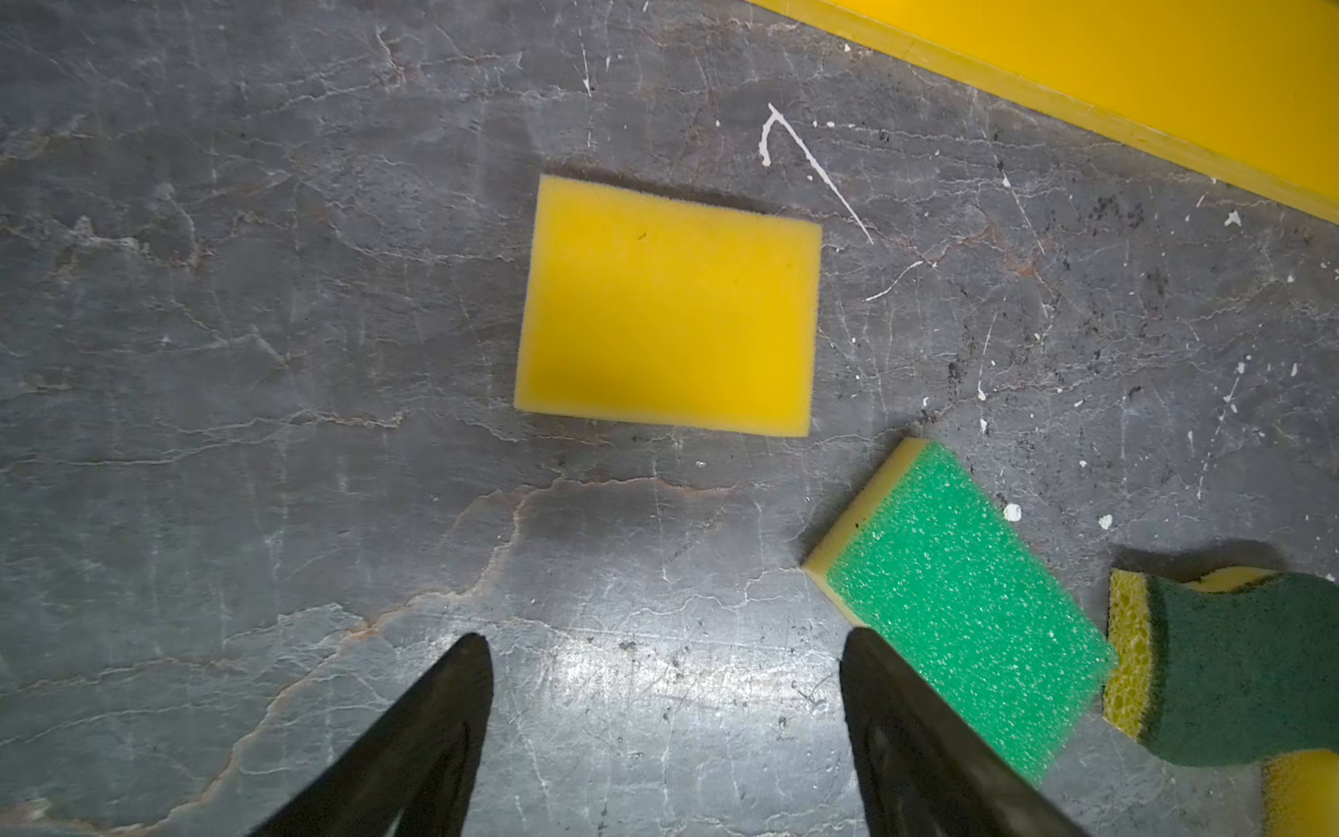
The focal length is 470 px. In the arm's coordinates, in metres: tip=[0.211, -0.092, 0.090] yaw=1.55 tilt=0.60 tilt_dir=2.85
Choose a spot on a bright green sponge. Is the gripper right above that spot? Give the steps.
Bright green sponge: pixel (956, 609)
Where the gripper would land: (623, 569)
Error right in the image ≈ 0.124 m
Error up in the image ≈ -0.014 m
Image right, in the arm's axes = (cos(yaw), sin(yaw)) = (cos(1.55), sin(1.55)) = (0.021, 1.000)
Image up, in the arm's axes = (-sin(yaw), cos(yaw)) = (-1.000, 0.021)
Move = error right · image right + error up · image up = 0.124 · (0.021, 1.000) + (-0.014) · (-1.000, 0.021) = (0.017, 0.124) m
Goal = tip + move = (0.211, -0.092) + (0.017, 0.124) = (0.228, 0.032) m
Distance to move = √(0.017² + 0.124²) = 0.125 m
Lined up (within 0.02 m)? 0.125 ≥ 0.02, so no
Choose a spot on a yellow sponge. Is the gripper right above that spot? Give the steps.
Yellow sponge: pixel (667, 304)
Where the gripper would land: (623, 569)
Error right in the image ≈ 0.011 m
Error up in the image ≈ 0.086 m
Image right, in the arm's axes = (cos(yaw), sin(yaw)) = (cos(1.55), sin(1.55)) = (0.021, 1.000)
Image up, in the arm's axes = (-sin(yaw), cos(yaw)) = (-1.000, 0.021)
Move = error right · image right + error up · image up = 0.011 · (0.021, 1.000) + 0.086 · (-1.000, 0.021) = (-0.086, 0.013) m
Goal = tip + move = (0.211, -0.092) + (-0.086, 0.013) = (0.125, -0.079) m
Distance to move = √((-0.086)² + 0.013²) = 0.087 m
Lined up (within 0.02 m)? 0.087 ≥ 0.02, so no
